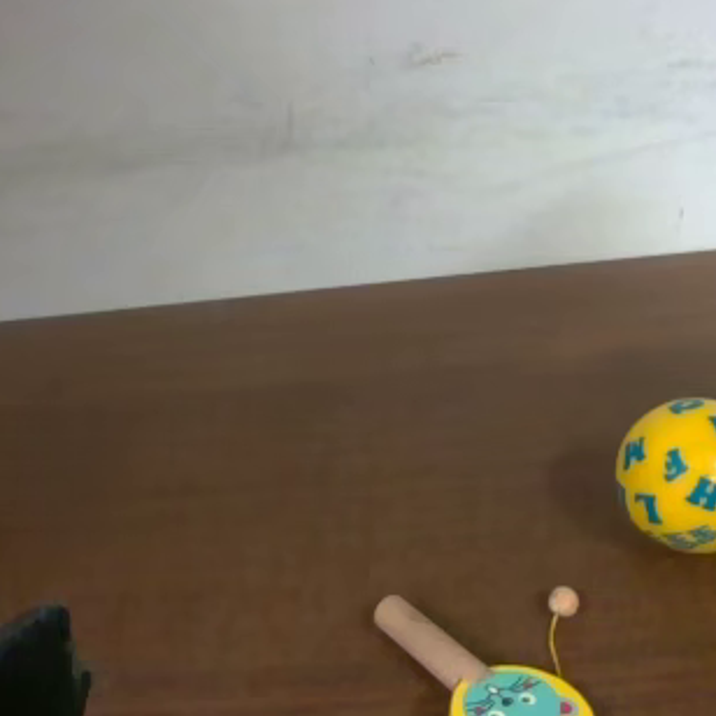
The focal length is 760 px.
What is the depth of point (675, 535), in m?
0.32
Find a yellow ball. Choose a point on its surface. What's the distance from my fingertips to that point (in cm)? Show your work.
Where the fingertips would meet: pixel (441, 640), depth ~ 9.5 cm
Yellow ball: pixel (693, 468), depth ~ 31.4 cm
Ahead = object depth - fingertip depth = 31.4 - 9.5 = 21.9 cm
Right of the fingertips ~ 10.3 cm
Down from the fingertips ~ 0.6 cm
Distance = sqrt(ahead**2 + right**2 + down**2) = sqrt(21.9**2 + 10.3**2 + 0.6**2) = 24.2 cm
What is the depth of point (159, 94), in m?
0.58
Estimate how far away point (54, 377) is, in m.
0.57
